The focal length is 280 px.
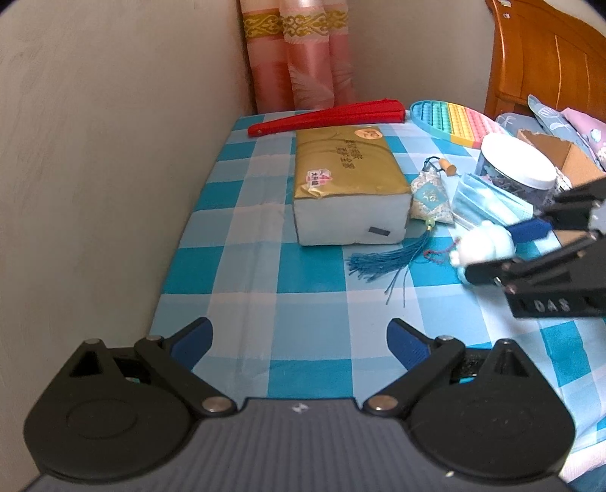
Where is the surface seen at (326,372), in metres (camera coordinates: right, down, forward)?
(0.017, 0.080, 0.178)

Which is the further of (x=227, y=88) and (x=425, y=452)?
(x=227, y=88)

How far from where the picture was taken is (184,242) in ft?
0.91

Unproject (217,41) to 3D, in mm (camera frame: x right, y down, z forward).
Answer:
(-138, -353, 353)

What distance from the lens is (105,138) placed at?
0.507 feet

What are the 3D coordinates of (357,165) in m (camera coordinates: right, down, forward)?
(0.049, -0.077, 0.232)

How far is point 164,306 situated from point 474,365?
0.762 ft

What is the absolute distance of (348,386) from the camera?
0.17m

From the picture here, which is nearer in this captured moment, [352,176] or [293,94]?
[352,176]

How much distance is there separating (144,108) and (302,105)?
17.21 inches

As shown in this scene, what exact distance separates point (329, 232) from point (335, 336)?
0.290ft

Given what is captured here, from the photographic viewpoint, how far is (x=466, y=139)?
373 millimetres

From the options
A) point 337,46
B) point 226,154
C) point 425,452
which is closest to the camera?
point 425,452

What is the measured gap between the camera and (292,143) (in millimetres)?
400

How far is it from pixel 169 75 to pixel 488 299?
37.7cm

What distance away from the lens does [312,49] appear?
1.468 ft

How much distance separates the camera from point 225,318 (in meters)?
0.21

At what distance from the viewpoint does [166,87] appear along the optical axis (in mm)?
229

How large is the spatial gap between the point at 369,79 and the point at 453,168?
93.0 cm

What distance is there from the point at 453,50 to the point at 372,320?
1.27 meters

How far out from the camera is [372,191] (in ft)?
0.69

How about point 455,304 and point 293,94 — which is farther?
point 293,94

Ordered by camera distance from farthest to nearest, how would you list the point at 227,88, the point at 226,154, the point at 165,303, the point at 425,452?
the point at 227,88 → the point at 226,154 → the point at 165,303 → the point at 425,452
